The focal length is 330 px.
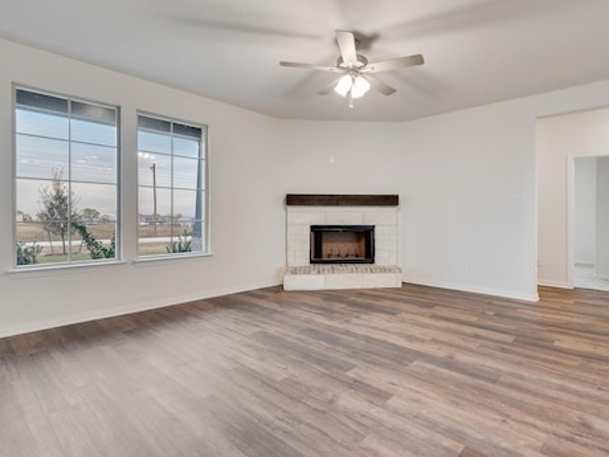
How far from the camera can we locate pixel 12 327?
11.7 ft

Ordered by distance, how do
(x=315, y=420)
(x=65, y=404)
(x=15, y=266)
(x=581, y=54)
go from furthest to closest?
1. (x=15, y=266)
2. (x=581, y=54)
3. (x=65, y=404)
4. (x=315, y=420)

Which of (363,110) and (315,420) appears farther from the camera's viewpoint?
(363,110)

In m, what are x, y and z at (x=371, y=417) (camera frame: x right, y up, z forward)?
(0.40, -1.08, 1.88)

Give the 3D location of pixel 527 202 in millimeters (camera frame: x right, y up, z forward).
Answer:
(3060, 362, 4105)

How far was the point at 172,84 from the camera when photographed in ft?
14.1

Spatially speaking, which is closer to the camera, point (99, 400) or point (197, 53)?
point (99, 400)

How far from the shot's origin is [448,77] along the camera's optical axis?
3545mm

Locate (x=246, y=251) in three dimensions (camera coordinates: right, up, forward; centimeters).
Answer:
(-84, -34, 529)

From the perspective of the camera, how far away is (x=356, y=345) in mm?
2922

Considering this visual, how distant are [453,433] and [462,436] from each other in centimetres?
5

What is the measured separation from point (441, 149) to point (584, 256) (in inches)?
178

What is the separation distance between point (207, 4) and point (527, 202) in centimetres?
429

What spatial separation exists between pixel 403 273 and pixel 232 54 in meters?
4.12

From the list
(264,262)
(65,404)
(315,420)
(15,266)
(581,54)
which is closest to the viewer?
(315,420)

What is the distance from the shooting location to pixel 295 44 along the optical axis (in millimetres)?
3035

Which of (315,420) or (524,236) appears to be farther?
(524,236)

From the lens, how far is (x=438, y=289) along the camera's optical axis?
491cm

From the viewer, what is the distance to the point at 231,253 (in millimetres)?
5118

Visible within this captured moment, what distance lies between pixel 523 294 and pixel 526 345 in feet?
5.86

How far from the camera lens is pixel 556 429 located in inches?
64.3

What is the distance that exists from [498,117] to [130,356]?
5.13m

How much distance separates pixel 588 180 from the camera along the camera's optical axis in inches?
243
